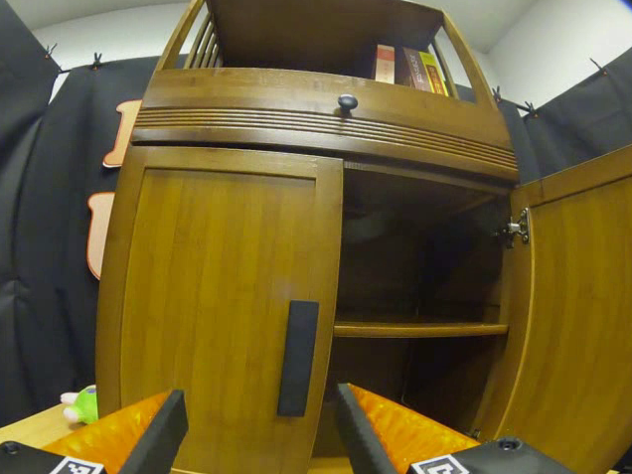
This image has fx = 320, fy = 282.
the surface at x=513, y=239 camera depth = 371 mm.
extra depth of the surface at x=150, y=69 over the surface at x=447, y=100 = 473 mm.
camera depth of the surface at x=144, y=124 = 333 mm.
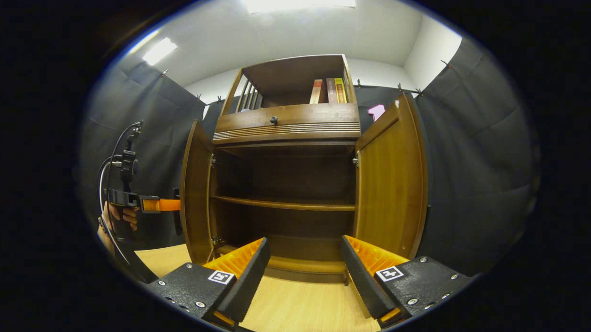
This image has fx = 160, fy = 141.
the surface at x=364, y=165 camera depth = 368 mm.
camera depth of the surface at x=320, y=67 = 673 mm.
